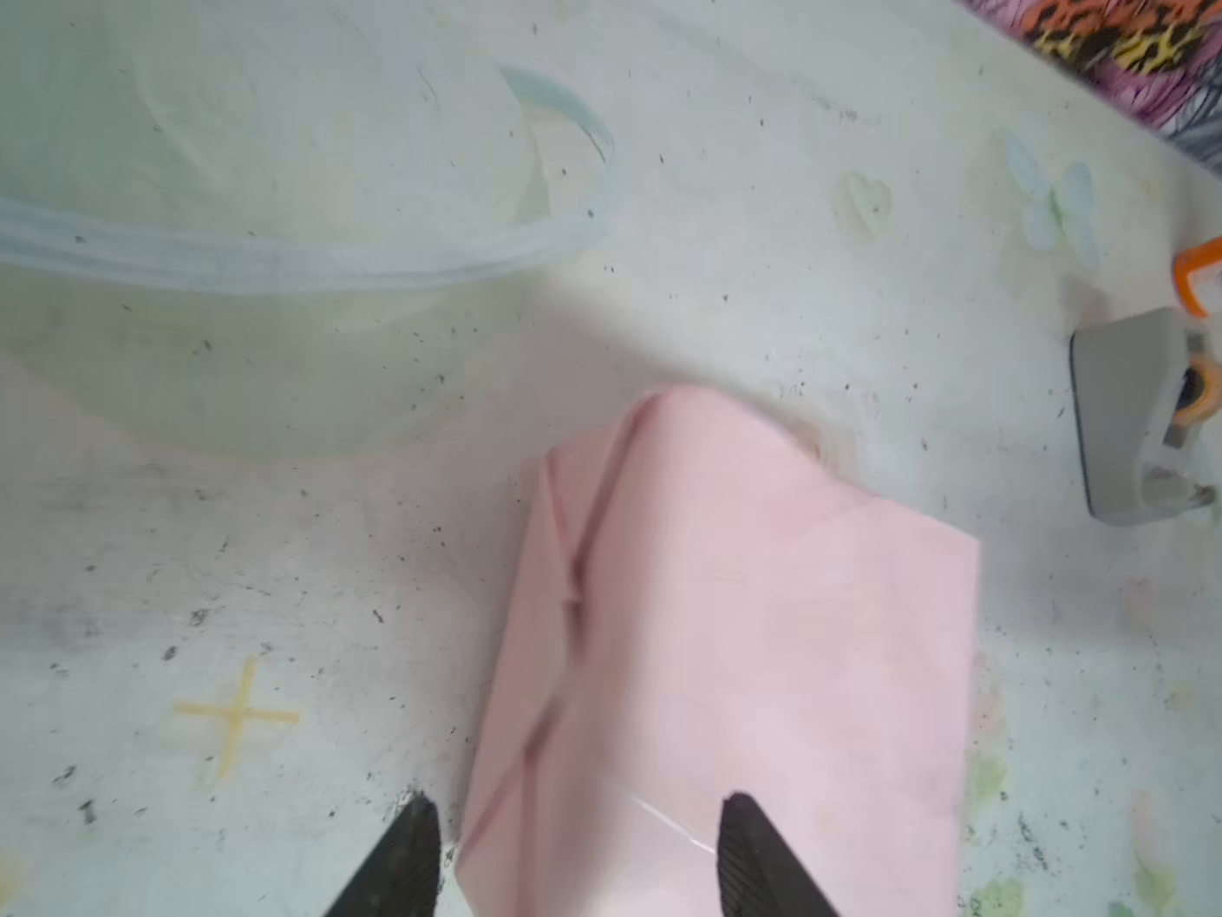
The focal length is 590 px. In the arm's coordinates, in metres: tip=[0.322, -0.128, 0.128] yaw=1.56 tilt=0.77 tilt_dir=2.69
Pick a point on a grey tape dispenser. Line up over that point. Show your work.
Grey tape dispenser: pixel (1131, 415)
Spot straight below the gripper: (447, 735)
Gap right in the picture ≈ 0.396 m
Gap up in the picture ≈ 0.151 m
Picture right, in the arm's axes = (cos(yaw), sin(yaw)) = (cos(1.56), sin(1.56)) = (0.011, 1.000)
Picture up, in the arm's axes = (-sin(yaw), cos(yaw)) = (-1.000, 0.011)
Move = gap right · picture right + gap up · picture up = 0.396 · (0.011, 1.000) + 0.151 · (-1.000, 0.011) = (-0.147, 0.398) m
New position = tip + move = (0.322, -0.128) + (-0.147, 0.398) = (0.175, 0.270) m
Distance to move = √((-0.147)² + 0.398²) = 0.424 m
Lined up already (within 0.02 m)? 0.424 ≥ 0.02, so no
